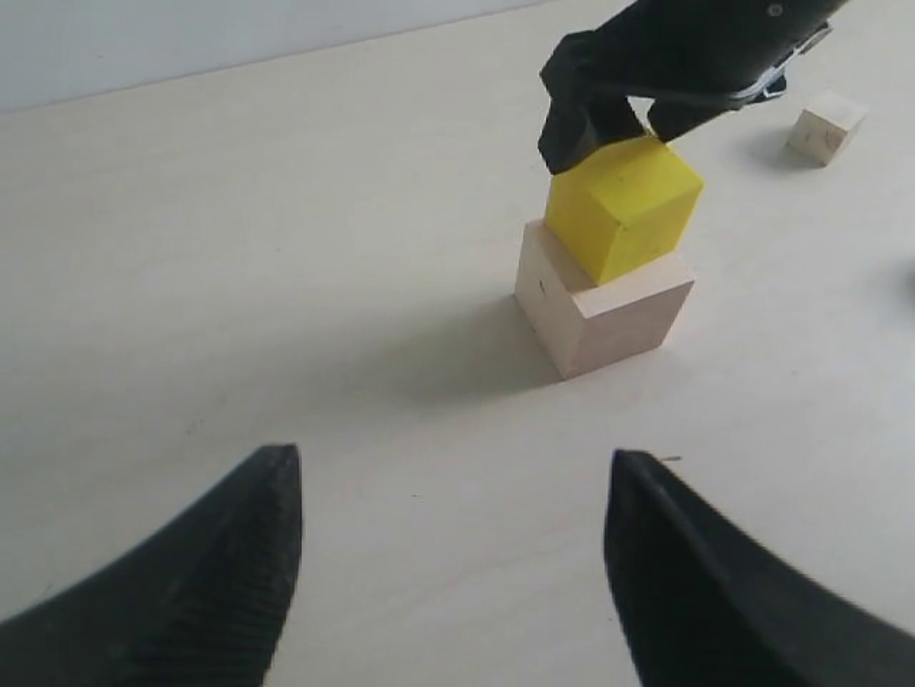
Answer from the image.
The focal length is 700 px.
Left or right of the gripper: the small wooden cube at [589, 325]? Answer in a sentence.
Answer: With the gripper as reference, the small wooden cube at [589, 325] sits to the right.
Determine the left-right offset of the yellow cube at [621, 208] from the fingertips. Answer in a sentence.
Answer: The side-to-side move that centers the gripper on the yellow cube at [621, 208] is 0.089 m right.
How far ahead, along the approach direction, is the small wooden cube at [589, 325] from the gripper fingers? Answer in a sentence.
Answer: Counting only the direction the gripper points, the small wooden cube at [589, 325] is ahead of the jaw tips by 0.292 m.
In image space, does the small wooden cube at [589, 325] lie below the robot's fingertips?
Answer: No.
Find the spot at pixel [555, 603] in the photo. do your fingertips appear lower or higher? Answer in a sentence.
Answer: The fingertips are higher in the photo.
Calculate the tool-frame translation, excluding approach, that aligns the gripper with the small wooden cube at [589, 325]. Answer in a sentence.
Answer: The in-plane displacement from the gripper axis to the small wooden cube at [589, 325] amounts to 0.080 m right and 0.084 m down.
